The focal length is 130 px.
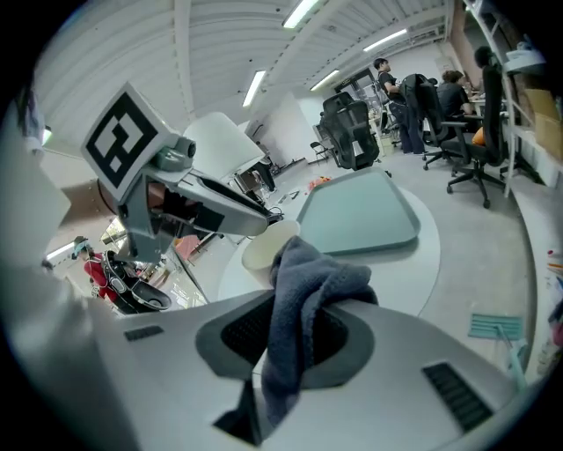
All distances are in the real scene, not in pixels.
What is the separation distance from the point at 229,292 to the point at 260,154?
0.336 meters

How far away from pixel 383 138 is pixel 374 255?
3701 millimetres

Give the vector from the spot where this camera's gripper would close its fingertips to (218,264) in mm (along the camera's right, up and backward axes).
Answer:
(-1214, -693, -2117)

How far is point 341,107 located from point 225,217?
1.512 m

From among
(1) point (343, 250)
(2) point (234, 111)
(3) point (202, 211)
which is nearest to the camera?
(3) point (202, 211)

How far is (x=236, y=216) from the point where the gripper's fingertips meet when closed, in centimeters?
7.7

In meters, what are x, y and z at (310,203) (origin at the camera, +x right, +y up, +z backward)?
(0.077, 0.062, -0.407)

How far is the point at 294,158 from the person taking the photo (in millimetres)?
4746

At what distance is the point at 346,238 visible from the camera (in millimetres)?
217

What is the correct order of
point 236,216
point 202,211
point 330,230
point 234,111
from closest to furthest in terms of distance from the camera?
point 202,211
point 236,216
point 330,230
point 234,111

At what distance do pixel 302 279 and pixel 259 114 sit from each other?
5362 mm

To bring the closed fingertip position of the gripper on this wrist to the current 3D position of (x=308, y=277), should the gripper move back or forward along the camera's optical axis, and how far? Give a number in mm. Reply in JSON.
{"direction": "back", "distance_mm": 21}

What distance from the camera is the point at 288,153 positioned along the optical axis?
15.477 ft

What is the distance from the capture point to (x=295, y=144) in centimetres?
435.6

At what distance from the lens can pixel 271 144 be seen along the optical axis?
4766 mm

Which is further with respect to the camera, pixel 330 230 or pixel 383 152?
pixel 383 152

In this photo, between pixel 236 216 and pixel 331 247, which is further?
pixel 331 247

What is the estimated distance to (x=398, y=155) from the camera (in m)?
1.768

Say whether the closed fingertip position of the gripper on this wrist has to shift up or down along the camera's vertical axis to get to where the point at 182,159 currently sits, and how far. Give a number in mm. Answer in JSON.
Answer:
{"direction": "up", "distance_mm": 116}

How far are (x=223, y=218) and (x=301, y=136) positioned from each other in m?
4.974

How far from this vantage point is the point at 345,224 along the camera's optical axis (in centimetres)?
24.7

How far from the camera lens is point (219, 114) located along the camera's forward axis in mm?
263

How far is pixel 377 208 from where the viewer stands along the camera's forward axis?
22.8 cm

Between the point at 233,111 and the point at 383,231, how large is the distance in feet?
14.326

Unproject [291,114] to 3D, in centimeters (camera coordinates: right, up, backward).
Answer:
(20.7, 364.6, -367.0)

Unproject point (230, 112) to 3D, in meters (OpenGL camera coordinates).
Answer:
(-1.485, 2.996, -2.791)
